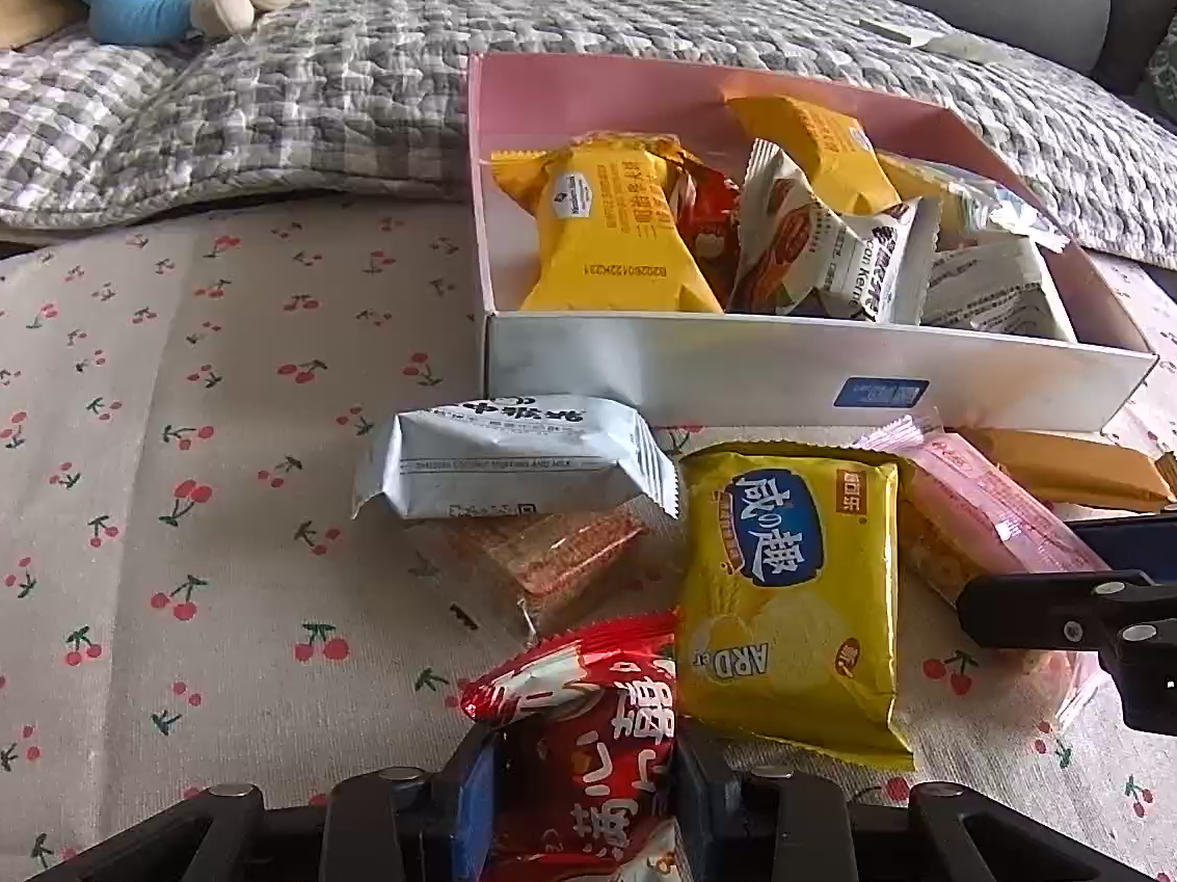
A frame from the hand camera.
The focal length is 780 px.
The yellow pack at <790, 582> has a width of five centimetres.
Between the pink box at <680, 367> and the yellow pack at <790, 582>, the distance is eight centimetres.
Depth comparison of the yellow pack at <790, 582> and the pink box: the farther is the pink box.
